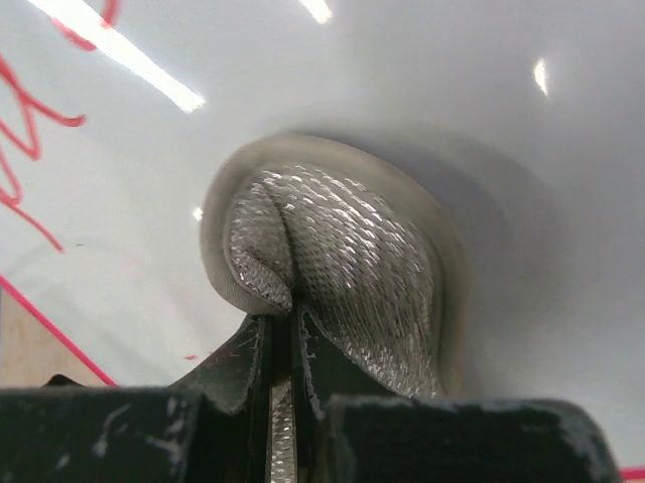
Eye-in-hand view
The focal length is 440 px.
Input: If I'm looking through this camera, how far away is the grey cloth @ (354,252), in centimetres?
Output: 12.0
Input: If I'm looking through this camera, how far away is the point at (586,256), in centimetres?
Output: 9.8
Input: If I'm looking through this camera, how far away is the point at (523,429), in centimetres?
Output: 3.3
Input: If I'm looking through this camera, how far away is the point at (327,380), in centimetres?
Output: 7.8
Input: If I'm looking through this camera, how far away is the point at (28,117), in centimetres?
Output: 14.0
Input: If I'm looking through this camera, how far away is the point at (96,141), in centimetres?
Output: 13.8
